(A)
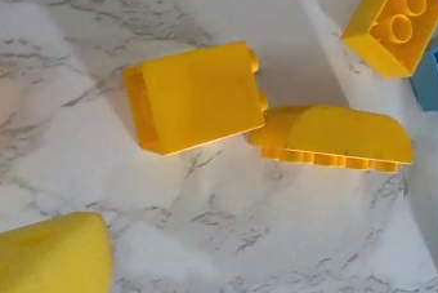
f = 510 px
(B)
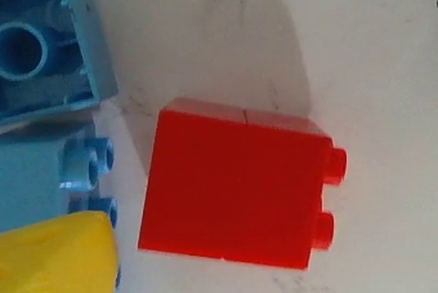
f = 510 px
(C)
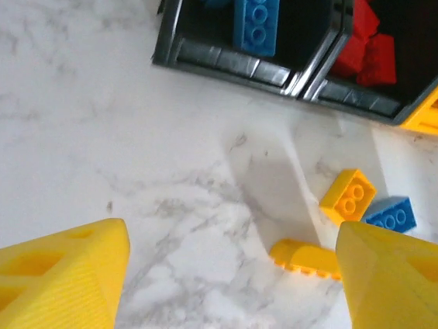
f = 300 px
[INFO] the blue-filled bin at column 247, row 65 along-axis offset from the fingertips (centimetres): 16
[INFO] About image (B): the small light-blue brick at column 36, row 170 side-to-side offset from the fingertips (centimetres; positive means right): -5
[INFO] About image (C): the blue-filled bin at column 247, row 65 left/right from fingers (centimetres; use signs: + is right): 1
